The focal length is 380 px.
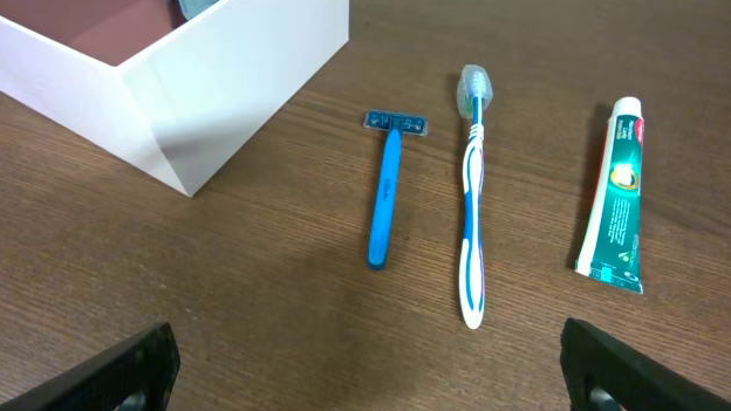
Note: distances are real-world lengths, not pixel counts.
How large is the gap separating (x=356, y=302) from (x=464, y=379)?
6.4 centimetres

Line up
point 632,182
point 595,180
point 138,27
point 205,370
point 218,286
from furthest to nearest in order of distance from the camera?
point 138,27 > point 595,180 > point 632,182 > point 218,286 > point 205,370

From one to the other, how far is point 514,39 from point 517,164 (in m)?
0.148

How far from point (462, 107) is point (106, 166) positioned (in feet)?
0.802

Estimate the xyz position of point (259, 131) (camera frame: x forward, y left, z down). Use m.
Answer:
(0.261, 0.073, -0.051)

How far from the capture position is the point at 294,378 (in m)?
0.178

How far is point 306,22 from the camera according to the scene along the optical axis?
0.252m

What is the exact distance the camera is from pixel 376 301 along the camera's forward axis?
200mm

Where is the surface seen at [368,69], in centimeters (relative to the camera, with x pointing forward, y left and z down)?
(30.4, -0.2, -10.9)

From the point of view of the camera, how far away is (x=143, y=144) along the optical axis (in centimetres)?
19.6

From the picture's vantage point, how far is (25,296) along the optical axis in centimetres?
19.2

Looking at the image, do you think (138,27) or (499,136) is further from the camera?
(138,27)

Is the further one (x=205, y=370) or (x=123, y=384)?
(x=205, y=370)

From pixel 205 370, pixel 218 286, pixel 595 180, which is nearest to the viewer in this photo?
pixel 205 370

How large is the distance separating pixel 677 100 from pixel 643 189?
0.109 meters

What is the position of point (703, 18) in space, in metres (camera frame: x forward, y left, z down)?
(0.370, -0.327, -0.181)

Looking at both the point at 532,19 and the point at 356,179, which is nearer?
the point at 356,179

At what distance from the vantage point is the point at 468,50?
32.4cm

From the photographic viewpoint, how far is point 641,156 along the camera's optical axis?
0.241 metres

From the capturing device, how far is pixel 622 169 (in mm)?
235

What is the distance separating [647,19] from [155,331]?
471 mm

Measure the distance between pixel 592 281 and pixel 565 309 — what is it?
0.026 meters

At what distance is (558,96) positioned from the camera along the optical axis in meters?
0.297
